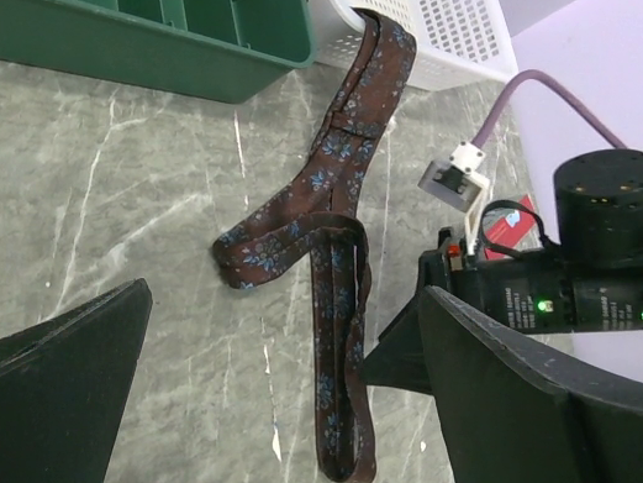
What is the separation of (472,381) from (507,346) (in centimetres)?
1.4

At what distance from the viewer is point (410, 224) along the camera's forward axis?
0.558 metres

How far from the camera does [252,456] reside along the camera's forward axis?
0.350m

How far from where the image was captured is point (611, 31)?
0.796 m

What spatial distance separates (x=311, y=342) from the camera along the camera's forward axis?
16.32 inches

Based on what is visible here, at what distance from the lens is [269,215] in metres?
0.403

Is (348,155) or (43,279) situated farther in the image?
(348,155)

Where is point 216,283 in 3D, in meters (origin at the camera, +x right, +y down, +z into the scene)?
(-0.080, 0.032, 0.365)

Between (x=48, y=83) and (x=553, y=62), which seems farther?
(x=553, y=62)

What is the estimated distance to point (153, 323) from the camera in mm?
324

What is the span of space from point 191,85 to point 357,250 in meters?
0.198

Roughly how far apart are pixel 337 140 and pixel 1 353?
0.385 m

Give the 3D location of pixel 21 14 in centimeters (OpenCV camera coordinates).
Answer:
(-16.4, -12.4, 25.3)

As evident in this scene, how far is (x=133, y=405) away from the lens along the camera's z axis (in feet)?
0.990

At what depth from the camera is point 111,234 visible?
12.58 inches

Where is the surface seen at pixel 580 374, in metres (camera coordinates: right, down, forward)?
(0.044, 0.022, 0.083)

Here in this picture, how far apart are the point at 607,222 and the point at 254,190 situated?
260mm

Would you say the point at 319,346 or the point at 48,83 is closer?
the point at 48,83

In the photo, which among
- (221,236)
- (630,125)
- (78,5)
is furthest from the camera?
(630,125)

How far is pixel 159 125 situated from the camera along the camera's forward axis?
36.6 cm

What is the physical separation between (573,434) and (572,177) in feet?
0.859

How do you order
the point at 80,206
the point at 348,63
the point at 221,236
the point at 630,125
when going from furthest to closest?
the point at 630,125 > the point at 348,63 > the point at 221,236 > the point at 80,206

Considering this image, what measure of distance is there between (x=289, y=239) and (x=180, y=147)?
0.112 meters
